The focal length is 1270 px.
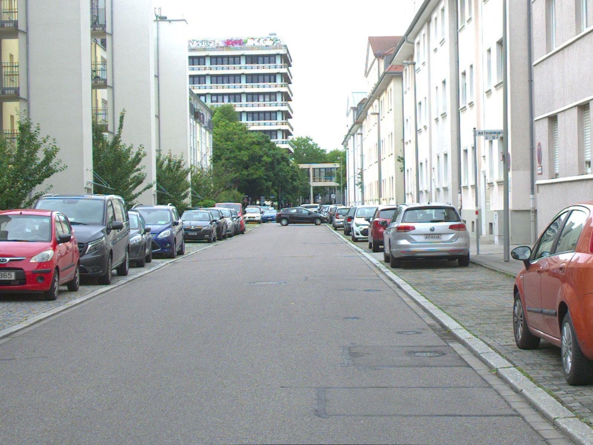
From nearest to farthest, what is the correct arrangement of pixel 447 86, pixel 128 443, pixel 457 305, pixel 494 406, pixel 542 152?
pixel 128 443, pixel 494 406, pixel 457 305, pixel 542 152, pixel 447 86

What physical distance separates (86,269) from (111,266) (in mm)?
1665

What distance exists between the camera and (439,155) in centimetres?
6063

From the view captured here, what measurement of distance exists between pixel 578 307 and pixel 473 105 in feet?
135

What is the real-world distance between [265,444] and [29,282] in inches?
539

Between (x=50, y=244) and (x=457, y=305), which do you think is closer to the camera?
(x=457, y=305)

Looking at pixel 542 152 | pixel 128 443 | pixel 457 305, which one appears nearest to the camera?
pixel 128 443

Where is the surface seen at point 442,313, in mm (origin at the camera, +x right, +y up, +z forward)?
(2000, -1241, 17357)

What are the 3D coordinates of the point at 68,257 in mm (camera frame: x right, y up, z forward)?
(-3922, -602, 21941)

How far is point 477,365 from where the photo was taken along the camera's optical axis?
12.1 metres

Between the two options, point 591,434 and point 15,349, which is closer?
point 591,434

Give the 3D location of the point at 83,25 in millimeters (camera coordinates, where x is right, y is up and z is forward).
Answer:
(-8752, 8064, 52397)

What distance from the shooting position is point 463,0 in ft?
168

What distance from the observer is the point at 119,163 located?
2428 inches

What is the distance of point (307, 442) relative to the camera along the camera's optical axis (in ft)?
27.1

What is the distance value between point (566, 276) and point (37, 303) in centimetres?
1248

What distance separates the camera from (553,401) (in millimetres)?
9670

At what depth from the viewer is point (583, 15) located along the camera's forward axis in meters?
27.8

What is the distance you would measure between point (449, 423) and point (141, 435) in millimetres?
2162

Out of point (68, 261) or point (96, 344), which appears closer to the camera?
point (96, 344)

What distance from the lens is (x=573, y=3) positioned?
28.8m

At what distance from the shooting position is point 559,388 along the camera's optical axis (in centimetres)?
1026

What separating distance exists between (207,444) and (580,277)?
355cm
